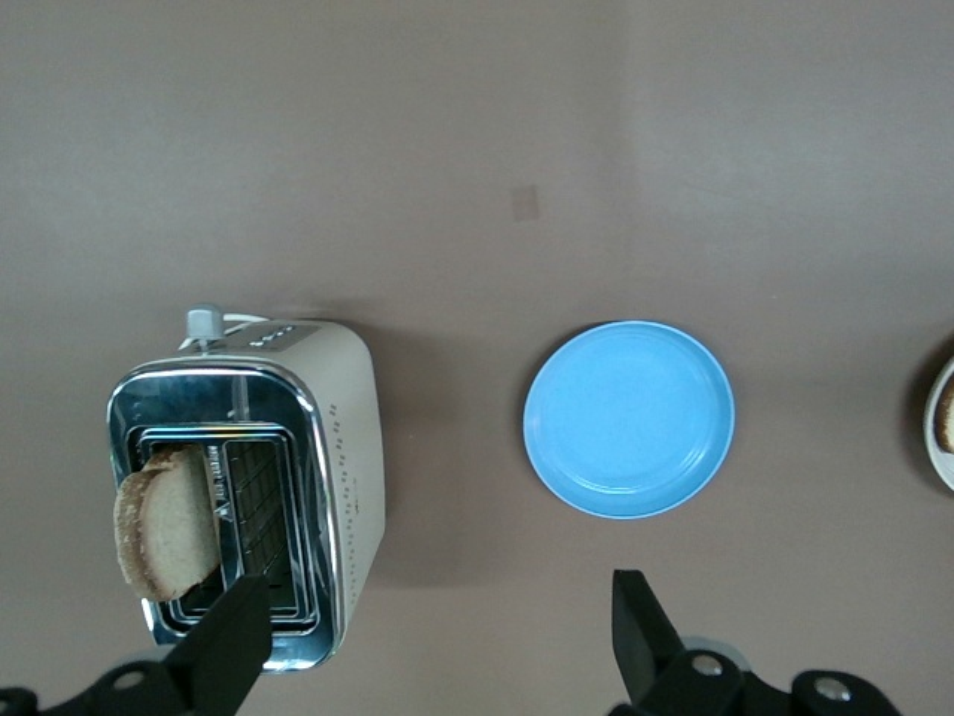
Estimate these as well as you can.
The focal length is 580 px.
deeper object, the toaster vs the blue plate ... blue plate
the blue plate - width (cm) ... 20
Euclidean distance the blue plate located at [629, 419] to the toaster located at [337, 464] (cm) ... 29
